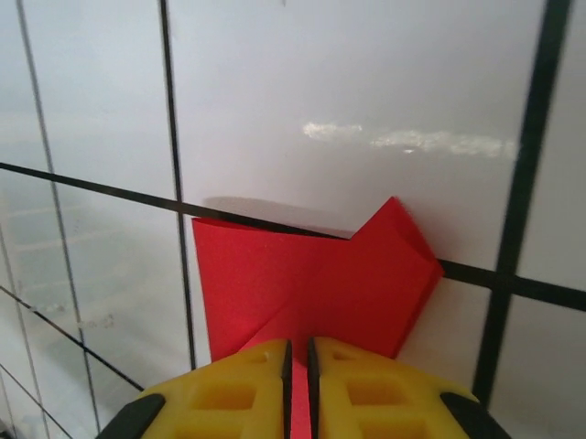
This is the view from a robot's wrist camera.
Input: How far from the camera would you say pixel (86, 421) is?
A) 23.9 centimetres
B) 11.1 centimetres
Output: A) 23.9 centimetres
Input: From where the camera stands, is pixel (374, 196) or pixel (146, 336) closer?
A) pixel (146, 336)
B) pixel (374, 196)
Output: B) pixel (374, 196)
Input: how far away is pixel (211, 165) from the camera in this shot
A) 11.2 centimetres
B) 7.3 centimetres
Output: A) 11.2 centimetres
Input: For pixel (554, 99) and pixel (398, 352), whose distance to the camera is larger?
A) pixel (554, 99)
B) pixel (398, 352)
Output: B) pixel (398, 352)
Input: So how far away from us is pixel (458, 104) in this picture?
A) 9.8 centimetres
B) 13.9 centimetres
C) 6.9 centimetres
Output: C) 6.9 centimetres
Input: What is the direct line distance between pixel (458, 104) and pixel (398, 352)?
A) 8.7 centimetres
B) 3.9 centimetres
C) 5.9 centimetres
Output: C) 5.9 centimetres
Input: Work out how far pixel (86, 421) is from pixel (211, 165).
A) 63.2 centimetres
B) 37.8 centimetres
C) 22.6 centimetres
D) 13.5 centimetres
Output: C) 22.6 centimetres
